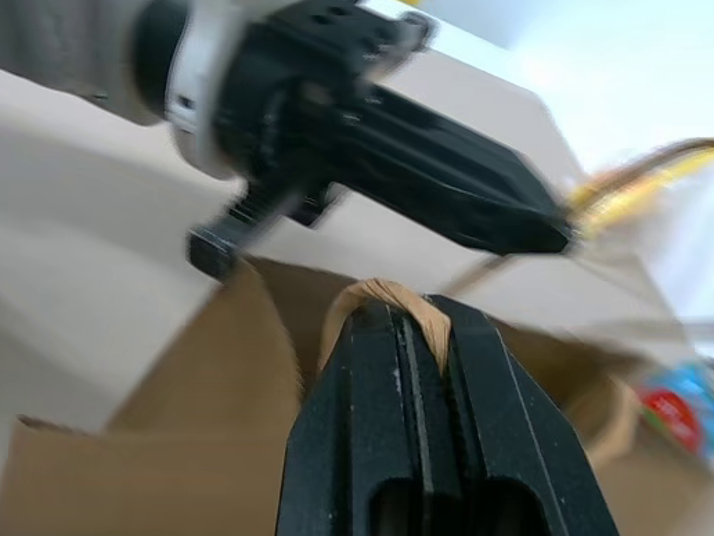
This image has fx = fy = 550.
Measure the point at (444, 308) to the point at (32, 226), straight line. Report lengths in centimetres.
Answer: 27.0 cm.
Compare the depth of the point at (550, 56) and the point at (465, 213); which is closer to the camera?
Answer: The point at (465, 213).
Need to know the nearer one: the point at (285, 36) or the point at (386, 322).
Answer: The point at (386, 322).
Let me know the depth of the point at (444, 308). Report lengths in centimetres.
Answer: 8.4 cm.
Distance of the point at (465, 213) relative to the point at (285, 36)? Report lengths in centimetres.
Answer: 6.9 cm.
From this vantage point, how far off is the point at (32, 226)? Report lengths in centimetres.
Answer: 28.1 cm.
